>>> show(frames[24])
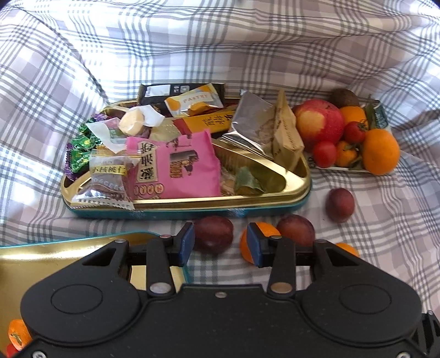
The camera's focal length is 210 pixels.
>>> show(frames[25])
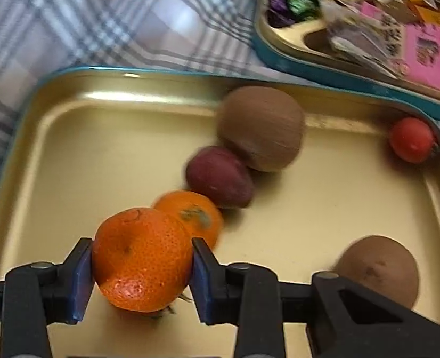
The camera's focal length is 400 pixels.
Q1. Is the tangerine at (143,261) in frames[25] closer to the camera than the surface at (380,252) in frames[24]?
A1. Yes

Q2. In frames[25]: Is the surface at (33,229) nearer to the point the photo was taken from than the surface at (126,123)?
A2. Yes

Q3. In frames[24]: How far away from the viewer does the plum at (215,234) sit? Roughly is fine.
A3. About 0.18m

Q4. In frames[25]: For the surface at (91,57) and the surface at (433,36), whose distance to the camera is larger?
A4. The surface at (433,36)

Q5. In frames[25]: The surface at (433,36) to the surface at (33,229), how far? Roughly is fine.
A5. About 0.37m

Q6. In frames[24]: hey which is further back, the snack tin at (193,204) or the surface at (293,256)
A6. The snack tin at (193,204)

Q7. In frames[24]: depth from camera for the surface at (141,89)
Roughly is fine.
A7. About 0.29m

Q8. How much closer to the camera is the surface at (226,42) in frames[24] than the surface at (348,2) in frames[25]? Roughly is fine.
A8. 0.11m

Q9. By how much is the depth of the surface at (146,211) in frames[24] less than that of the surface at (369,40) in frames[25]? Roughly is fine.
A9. 0.10m

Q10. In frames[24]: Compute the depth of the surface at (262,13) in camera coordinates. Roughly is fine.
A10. About 0.20m

